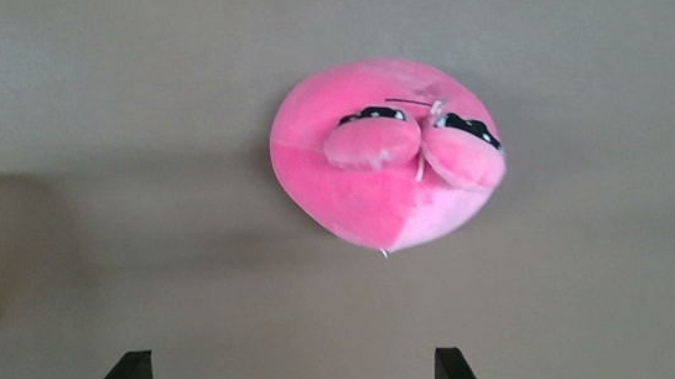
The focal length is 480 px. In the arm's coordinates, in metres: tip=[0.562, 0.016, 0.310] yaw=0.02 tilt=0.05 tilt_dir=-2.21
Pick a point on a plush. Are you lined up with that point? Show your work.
Plush: pixel (388, 151)
Going straight down, the gripper lands at: (318, 214)
Gap right in the picture ≈ 0.044 m
Gap up in the picture ≈ 0.059 m
Picture right, in the arm's axes = (cos(yaw), sin(yaw)) = (cos(0.02), sin(0.02)) = (1.000, 0.020)
Picture up, in the arm's axes = (-sin(yaw), cos(yaw)) = (-0.020, 1.000)
Move = gap right × picture right + gap up × picture up = 0.044 × (1.000, 0.020) + 0.059 × (-0.020, 1.000) = (0.043, 0.060) m
Goal = tip + move = (0.562, 0.016) + (0.043, 0.060) = (0.605, 0.076) m
Distance to move = √(0.043² + 0.060²) = 0.074 m
Lined up (within 0.02 m)? 0.074 ≥ 0.02, so no
